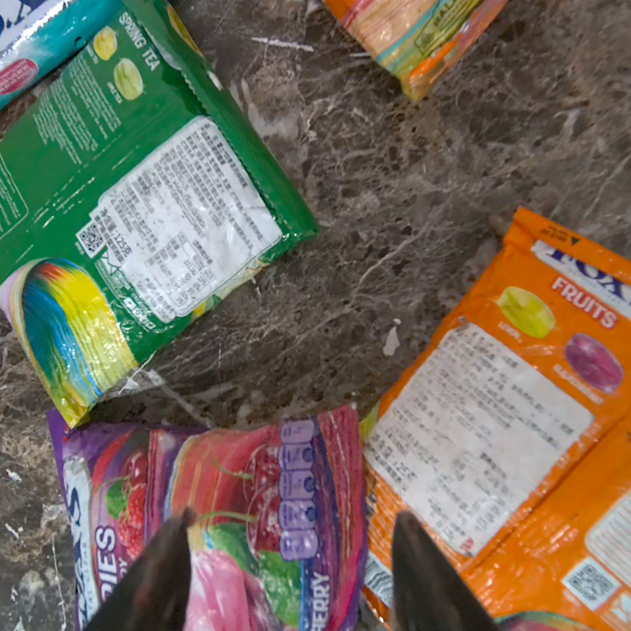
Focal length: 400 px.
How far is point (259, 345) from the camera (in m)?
0.179
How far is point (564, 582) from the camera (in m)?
0.123
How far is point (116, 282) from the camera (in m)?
0.165
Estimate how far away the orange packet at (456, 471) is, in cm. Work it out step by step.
Real size ≈ 13.9 cm
Endpoints: (366, 594), (615, 257)
Size in pixels = √((615 - 366)² + (594 - 257)²) = 419 px
Depth = focal length · real size / size in pixels = 400 · 13.9 / 419 = 13.3 cm
